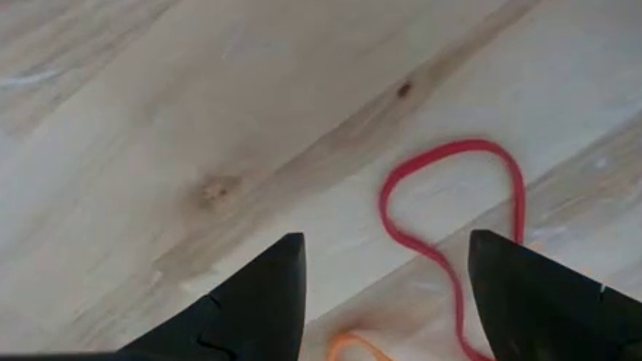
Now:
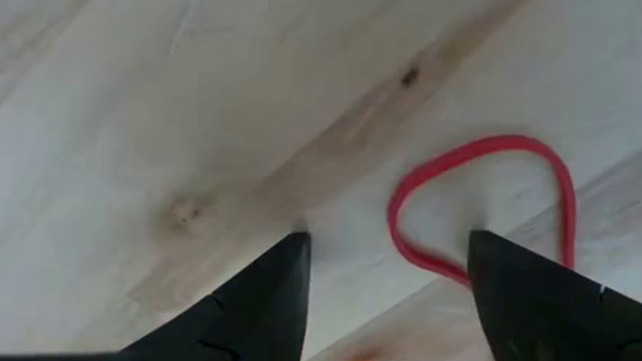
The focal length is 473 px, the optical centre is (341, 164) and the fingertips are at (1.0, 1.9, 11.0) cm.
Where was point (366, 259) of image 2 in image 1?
[358, 238]
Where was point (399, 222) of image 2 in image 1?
[388, 207]
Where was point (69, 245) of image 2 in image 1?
[108, 218]
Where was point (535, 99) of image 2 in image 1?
[498, 111]
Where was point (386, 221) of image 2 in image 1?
[377, 206]
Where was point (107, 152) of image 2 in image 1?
[153, 139]
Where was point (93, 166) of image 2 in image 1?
[140, 151]
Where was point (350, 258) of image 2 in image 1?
[345, 237]
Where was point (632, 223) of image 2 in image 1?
[566, 216]
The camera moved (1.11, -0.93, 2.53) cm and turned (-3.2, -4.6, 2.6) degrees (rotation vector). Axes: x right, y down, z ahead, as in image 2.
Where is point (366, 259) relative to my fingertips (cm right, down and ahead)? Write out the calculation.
Match in image 1: (358, 238)
Lens distortion: small
Without the rotation = (358, 238) rotated by (3.2, 4.6, -2.6) degrees = (399, 210)
Parallax in y = 210 - 259 = -49 px
Pixels from centre = 210 - 164 = 46 px
Depth = (focal length · move down - pixels from centre · move ahead) / parallax = (473 · (-0.93) - 46 · 2.53) / (-49) = (-439.89 - 116.38) / (-49) = -556.27 / (-49) = 11.4 cm
Right of the camera = (x - centre x) · depth / focal length = (366 - 341) · 11.4 / 473 = 0.6 cm
Down from the camera = (y - centre y) · depth / focal length = (259 - 164) · 11.4 / 473 = 2.3 cm
Offset = (right, down, depth) - fingertips = (0.6, 2.3, 11.4) - (1.0, 1.9, 11.0) = (-0.4, 0.4, 0.4) cm
Would the fingertips close on that exact spot? yes
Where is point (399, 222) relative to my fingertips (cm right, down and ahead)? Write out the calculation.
Match in image 1: (388, 207)
Lens distortion: small
Without the rotation = (388, 207) rotated by (3.2, 4.6, -2.6) degrees = (428, 178)
Parallax in y = 178 - 222 = -44 px
Pixels from centre = 178 - 164 = 14 px
Depth = (focal length · move down - pixels from centre · move ahead) / parallax = (473 · (-0.93) - 14 · 2.53) / (-44) = (-439.89 - 35.42) / (-44) = -475.31 / (-44) = 10.8 cm
Right of the camera = (x - centre x) · depth / focal length = (399 - 341) · 10.8 / 473 = 1.3 cm
Down from the camera = (y - centre y) · depth / focal length = (222 - 164) · 10.8 / 473 = 1.3 cm
Offset = (right, down, depth) - fingertips = (1.3, 1.3, 10.8) - (1.0, 1.9, 11.0) = (0.3, -0.6, -0.2) cm
Would the fingertips close on that exact spot? yes
